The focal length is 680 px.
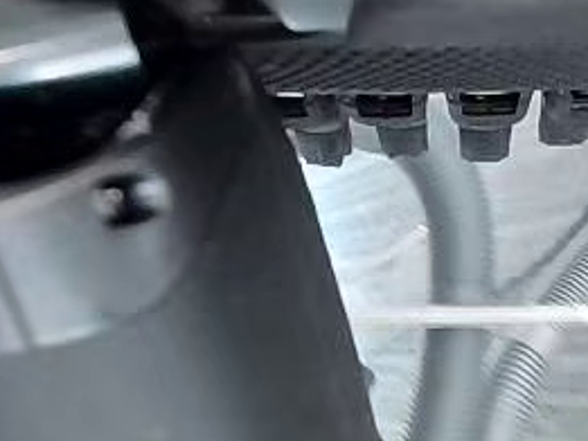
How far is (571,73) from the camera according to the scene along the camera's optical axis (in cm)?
8.1

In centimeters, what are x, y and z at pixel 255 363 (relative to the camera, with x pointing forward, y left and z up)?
(5.9, 0.3, -1.2)

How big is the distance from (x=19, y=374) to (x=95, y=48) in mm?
26

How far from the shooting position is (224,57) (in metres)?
0.066

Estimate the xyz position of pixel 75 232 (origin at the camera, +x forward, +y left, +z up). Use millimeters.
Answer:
(54, 15, -1)

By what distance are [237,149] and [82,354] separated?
0.82 inches

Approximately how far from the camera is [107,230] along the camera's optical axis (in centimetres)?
5.4

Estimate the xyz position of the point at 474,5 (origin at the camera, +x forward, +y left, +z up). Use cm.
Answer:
(5.9, -1.6, 1.9)

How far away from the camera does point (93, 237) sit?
5.4 centimetres

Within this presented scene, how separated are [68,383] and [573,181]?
74.1 centimetres

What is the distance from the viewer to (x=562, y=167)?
2.406 feet

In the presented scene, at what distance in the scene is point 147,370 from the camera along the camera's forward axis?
55 millimetres

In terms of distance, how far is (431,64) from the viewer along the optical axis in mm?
81

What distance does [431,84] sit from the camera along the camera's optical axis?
87 mm

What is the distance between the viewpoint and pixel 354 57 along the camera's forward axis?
78 millimetres

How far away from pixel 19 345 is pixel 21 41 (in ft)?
0.078
